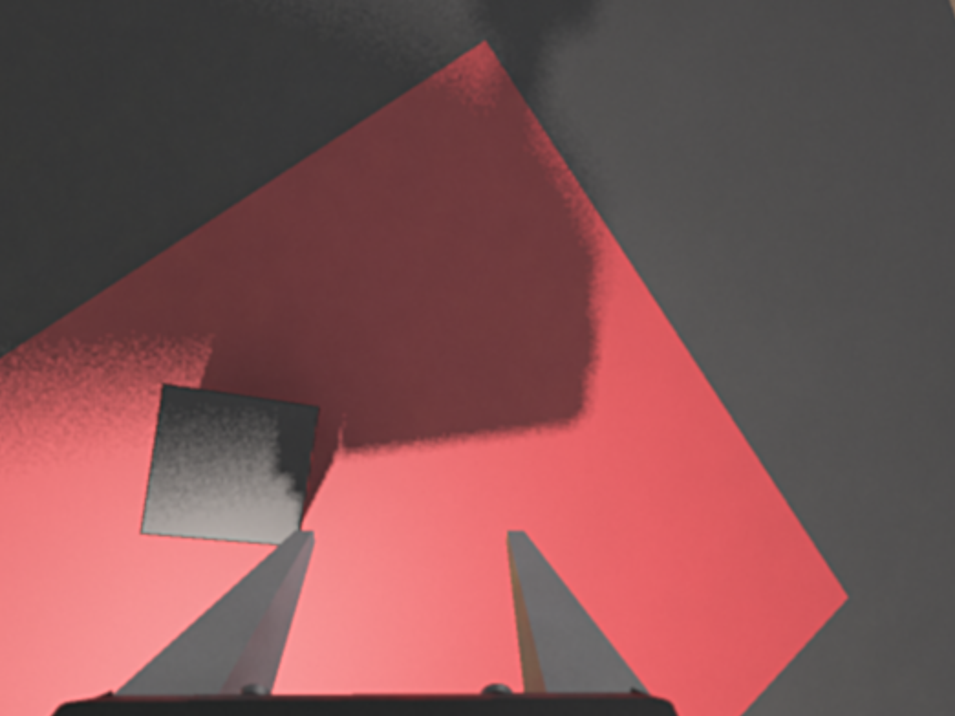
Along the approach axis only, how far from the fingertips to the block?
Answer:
2.6 centimetres
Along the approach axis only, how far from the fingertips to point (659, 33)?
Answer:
18.5 centimetres
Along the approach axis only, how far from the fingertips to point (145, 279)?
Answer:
8.5 centimetres
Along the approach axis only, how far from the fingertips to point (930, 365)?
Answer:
16.4 centimetres
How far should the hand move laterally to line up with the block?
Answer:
5.7 centimetres left
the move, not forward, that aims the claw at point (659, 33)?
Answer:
11.1 centimetres right, 15.2 centimetres up
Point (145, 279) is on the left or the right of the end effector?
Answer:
Left
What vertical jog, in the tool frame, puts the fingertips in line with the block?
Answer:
0.8 centimetres up
